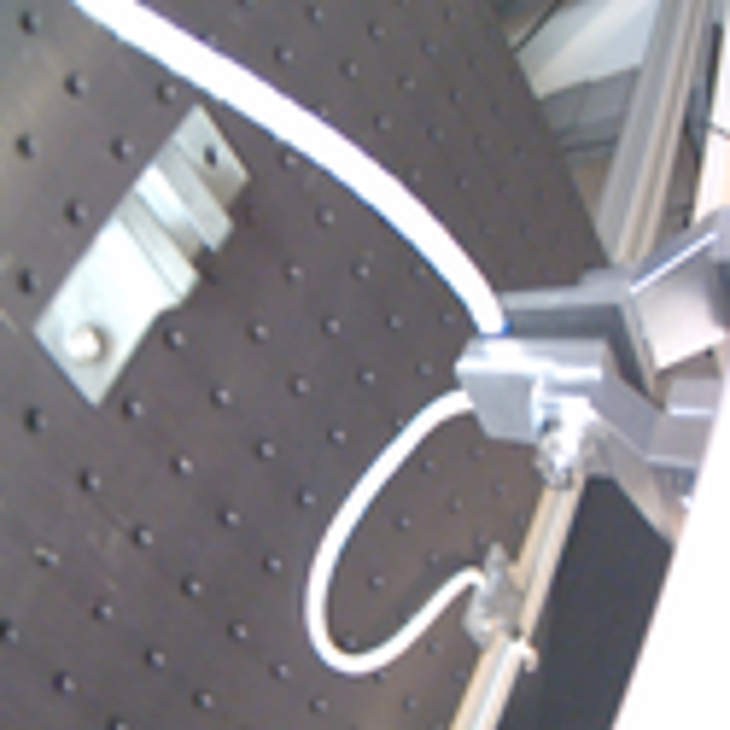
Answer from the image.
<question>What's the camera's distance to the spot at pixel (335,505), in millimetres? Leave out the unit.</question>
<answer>261</answer>
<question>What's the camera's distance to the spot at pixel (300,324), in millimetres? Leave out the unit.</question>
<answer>251</answer>
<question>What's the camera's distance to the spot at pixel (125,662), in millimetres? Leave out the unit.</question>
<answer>203</answer>
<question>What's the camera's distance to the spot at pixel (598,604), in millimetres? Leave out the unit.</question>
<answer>407</answer>
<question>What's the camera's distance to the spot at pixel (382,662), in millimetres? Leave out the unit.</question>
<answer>275</answer>
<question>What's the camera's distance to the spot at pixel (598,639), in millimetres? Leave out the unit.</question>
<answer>400</answer>
